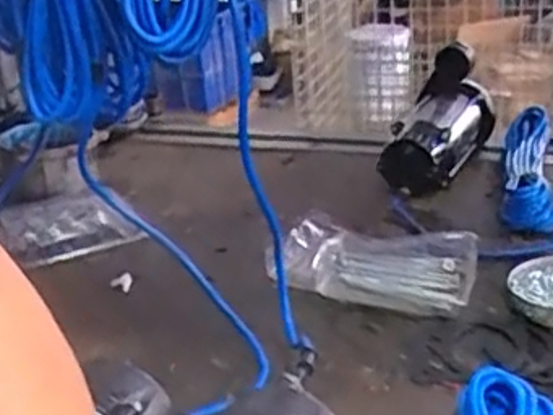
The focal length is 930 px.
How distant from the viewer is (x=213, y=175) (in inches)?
53.22

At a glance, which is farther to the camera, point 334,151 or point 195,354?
point 334,151

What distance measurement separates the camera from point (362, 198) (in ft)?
4.48

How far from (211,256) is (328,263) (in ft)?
0.58

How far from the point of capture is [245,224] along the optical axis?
4.006ft

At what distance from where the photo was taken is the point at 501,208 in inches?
45.84

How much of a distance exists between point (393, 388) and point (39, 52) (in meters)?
0.44

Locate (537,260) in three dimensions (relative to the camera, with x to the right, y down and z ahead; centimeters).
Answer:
(28.8, 5.8, 101.3)

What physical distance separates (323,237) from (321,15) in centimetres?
132.8

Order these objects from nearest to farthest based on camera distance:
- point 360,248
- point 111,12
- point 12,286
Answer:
point 12,286
point 111,12
point 360,248

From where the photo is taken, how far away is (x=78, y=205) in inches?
50.95

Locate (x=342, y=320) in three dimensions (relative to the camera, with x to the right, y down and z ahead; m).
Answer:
(0.070, 0.118, 0.969)

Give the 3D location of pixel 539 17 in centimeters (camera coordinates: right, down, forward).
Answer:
(76.4, -55.4, 268.9)

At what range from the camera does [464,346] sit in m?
0.91

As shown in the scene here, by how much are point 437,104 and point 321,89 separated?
4.412ft

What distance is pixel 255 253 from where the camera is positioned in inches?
45.25

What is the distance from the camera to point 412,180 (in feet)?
3.94

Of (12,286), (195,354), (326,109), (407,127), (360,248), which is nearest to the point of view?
(12,286)

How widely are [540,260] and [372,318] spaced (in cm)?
20.6

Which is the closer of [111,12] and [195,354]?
[111,12]

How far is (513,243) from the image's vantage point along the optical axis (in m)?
1.09

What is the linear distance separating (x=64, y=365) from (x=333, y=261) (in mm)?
656
